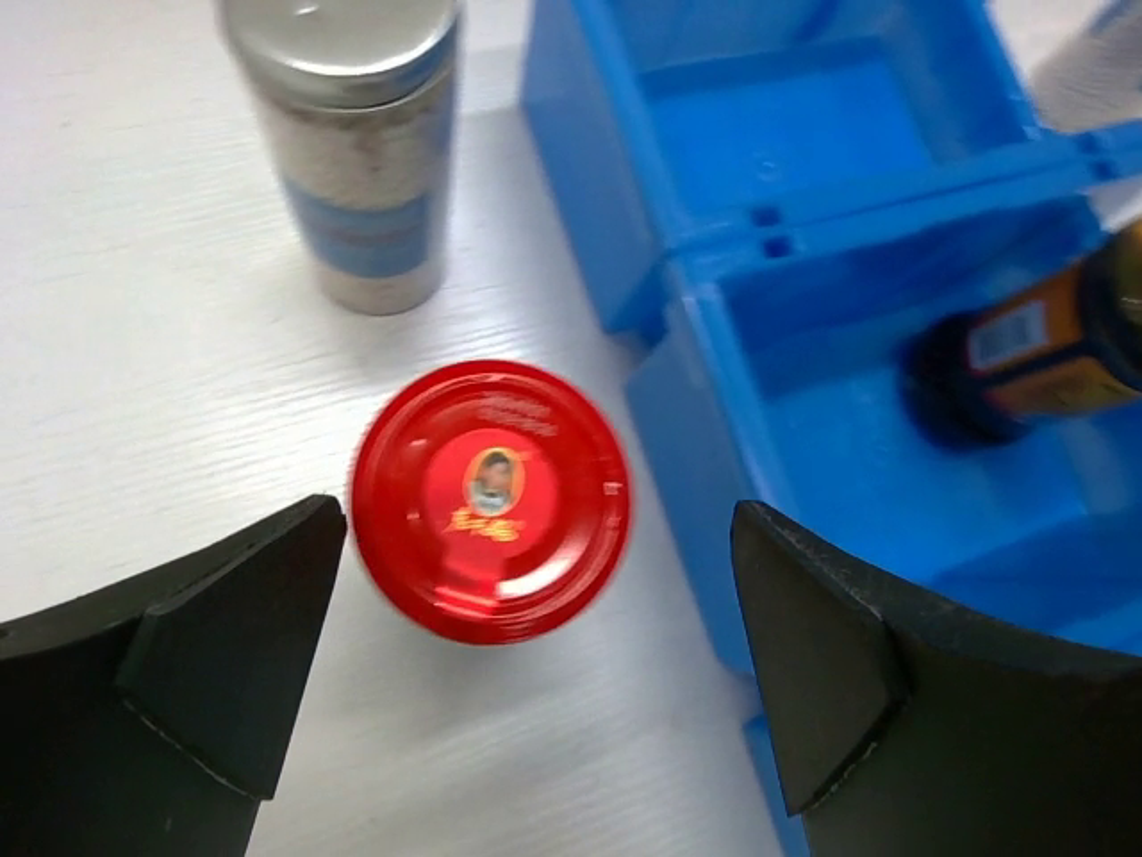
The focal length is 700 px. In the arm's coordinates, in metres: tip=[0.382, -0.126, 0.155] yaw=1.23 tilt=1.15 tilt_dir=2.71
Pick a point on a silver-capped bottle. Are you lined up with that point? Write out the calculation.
Silver-capped bottle: at (350, 79)
Spot straight below the gripper: (524, 521)
Error right in the image ≈ -0.046 m
Error up in the image ≈ 0.099 m
Image right, in the arm's axes = (cos(yaw), sin(yaw)) = (cos(1.23), sin(1.23)) = (0.334, 0.942)
Image up, in the arm's axes = (-sin(yaw), cos(yaw)) = (-0.942, 0.334)
Move = error right * image right + error up * image up = -0.046 * (0.334, 0.942) + 0.099 * (-0.942, 0.334) = (-0.109, -0.010) m
Goal = tip + move = (0.382, -0.126) + (-0.109, -0.010) = (0.273, -0.136) m
Distance to move = sqrt((-0.109)^2 + (-0.010)^2) = 0.109 m
Lined up (within 0.02 m)? 0.109 >= 0.02, so no
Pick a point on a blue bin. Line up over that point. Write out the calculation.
Blue bin: at (696, 124)
Spot straight below the gripper: (524, 521)
Error right in the image ≈ 0.102 m
Error up in the image ≈ 0.219 m
Image right, in the arm's axes = (cos(yaw), sin(yaw)) = (cos(1.23), sin(1.23)) = (0.334, 0.942)
Image up, in the arm's axes = (-sin(yaw), cos(yaw)) = (-0.942, 0.334)
Move = error right * image right + error up * image up = 0.102 * (0.334, 0.942) + 0.219 * (-0.942, 0.334) = (-0.172, 0.169) m
Goal = tip + move = (0.382, -0.126) + (-0.172, 0.169) = (0.210, 0.043) m
Distance to move = sqrt((-0.172)^2 + 0.169^2) = 0.241 m
Lined up before moving (within 0.02 m)? 0.241 >= 0.02, so no
